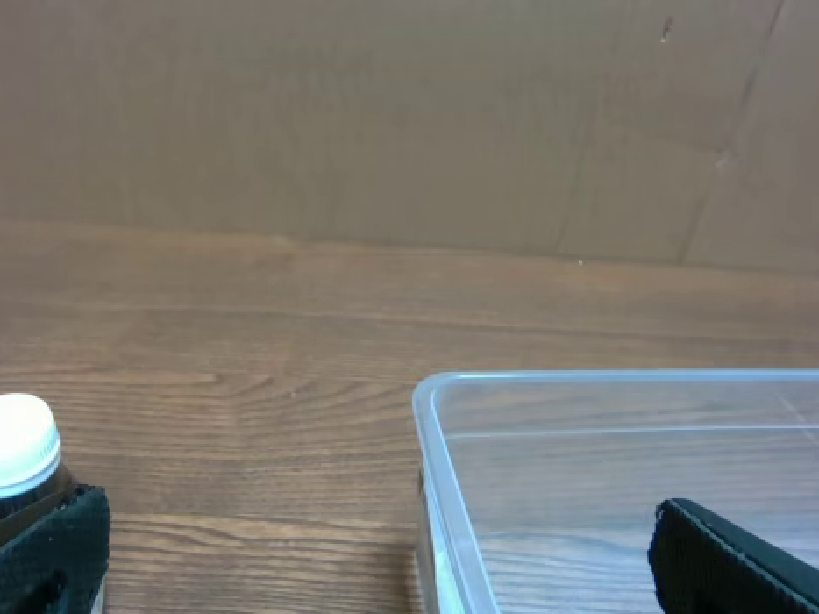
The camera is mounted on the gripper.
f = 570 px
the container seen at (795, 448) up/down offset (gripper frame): 12 cm down
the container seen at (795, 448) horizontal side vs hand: right
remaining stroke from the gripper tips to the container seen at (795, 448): 17 cm
